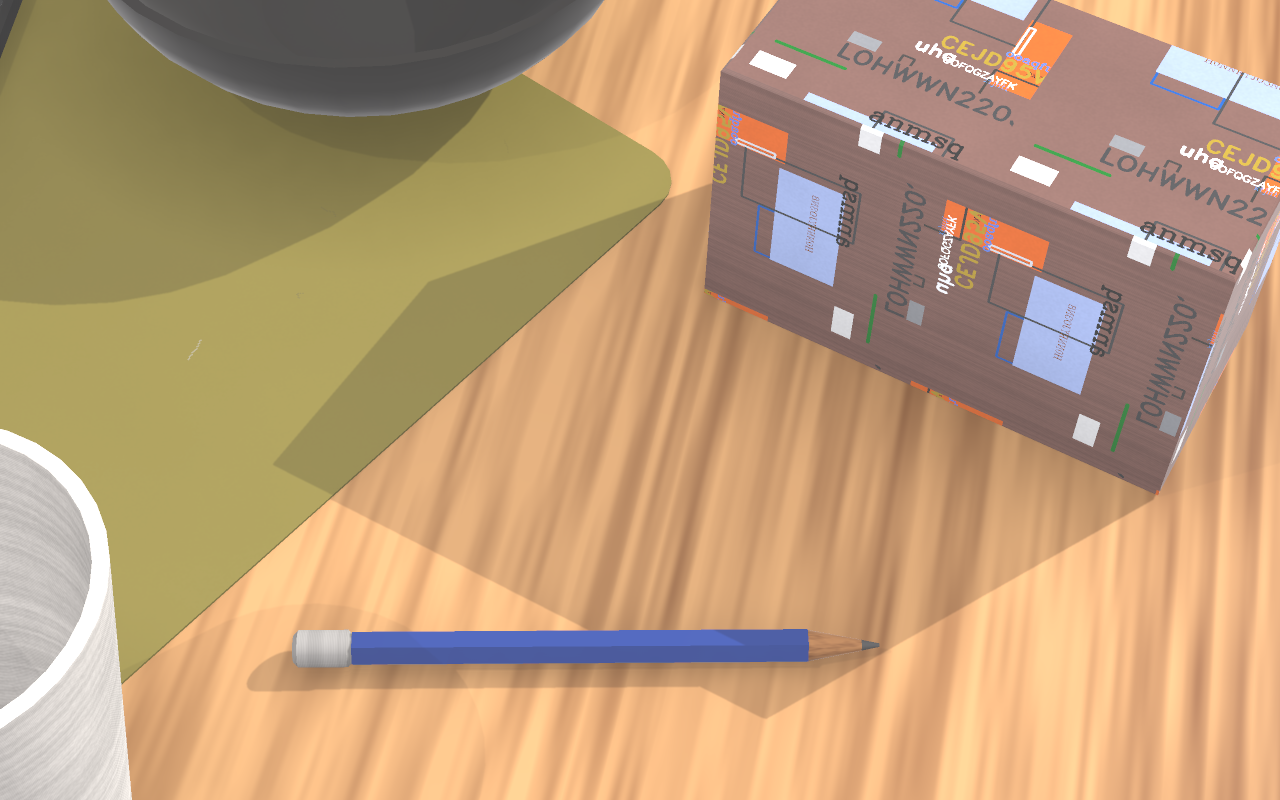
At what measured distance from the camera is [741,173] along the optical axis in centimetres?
49.4

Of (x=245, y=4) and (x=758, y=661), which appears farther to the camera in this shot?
(x=245, y=4)

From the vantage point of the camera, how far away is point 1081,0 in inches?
23.74

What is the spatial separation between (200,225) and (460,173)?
0.07 metres

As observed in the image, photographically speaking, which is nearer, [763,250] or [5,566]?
[5,566]

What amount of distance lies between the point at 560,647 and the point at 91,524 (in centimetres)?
12.1

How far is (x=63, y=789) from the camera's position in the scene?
0.38 metres

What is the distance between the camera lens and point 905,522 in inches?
19.37

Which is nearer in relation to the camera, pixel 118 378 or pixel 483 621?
pixel 483 621

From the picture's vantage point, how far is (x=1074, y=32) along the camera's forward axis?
0.48 meters

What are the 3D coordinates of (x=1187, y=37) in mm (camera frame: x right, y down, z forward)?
(150, -99, 595)

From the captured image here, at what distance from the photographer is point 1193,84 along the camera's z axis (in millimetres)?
474

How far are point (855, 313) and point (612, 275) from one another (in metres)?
0.07

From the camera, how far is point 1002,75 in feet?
1.55

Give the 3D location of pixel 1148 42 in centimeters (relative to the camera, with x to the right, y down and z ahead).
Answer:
(11.3, -7.9, 48.2)

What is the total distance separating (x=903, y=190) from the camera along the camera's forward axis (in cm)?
47.0

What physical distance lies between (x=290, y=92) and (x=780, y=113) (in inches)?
4.89

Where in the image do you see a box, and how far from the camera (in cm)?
(1001, 211), 45.9 cm
